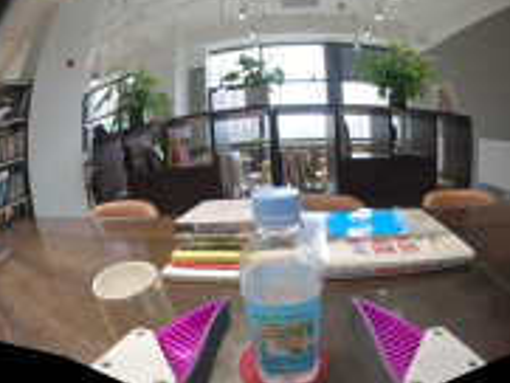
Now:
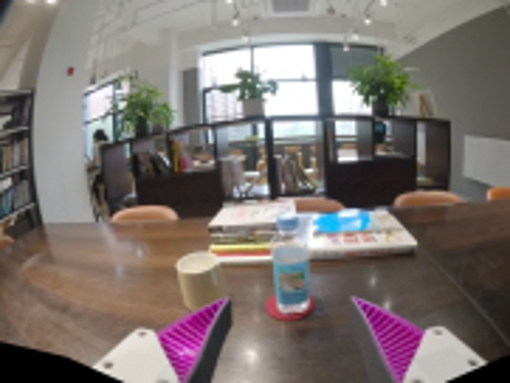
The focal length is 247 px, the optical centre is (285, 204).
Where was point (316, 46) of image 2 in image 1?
[327, 46]
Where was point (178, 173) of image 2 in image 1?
[173, 168]
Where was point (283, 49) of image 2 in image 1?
[292, 49]
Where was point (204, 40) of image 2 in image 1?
[211, 38]
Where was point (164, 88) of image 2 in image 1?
[169, 87]
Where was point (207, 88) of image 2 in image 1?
[213, 88]
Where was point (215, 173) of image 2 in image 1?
[213, 168]
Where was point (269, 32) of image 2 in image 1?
[277, 31]
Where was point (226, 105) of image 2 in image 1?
[234, 105]
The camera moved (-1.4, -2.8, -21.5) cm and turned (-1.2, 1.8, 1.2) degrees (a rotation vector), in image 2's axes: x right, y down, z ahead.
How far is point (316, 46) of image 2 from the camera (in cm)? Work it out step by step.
Match in image 1: (327, 46)
Lens distortion: too large to triangulate
Estimated depth ~ 558.0 cm
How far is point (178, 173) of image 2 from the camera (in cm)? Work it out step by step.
Match in image 1: (173, 168)
Lens distortion: too large to triangulate
Estimated depth ~ 171.3 cm
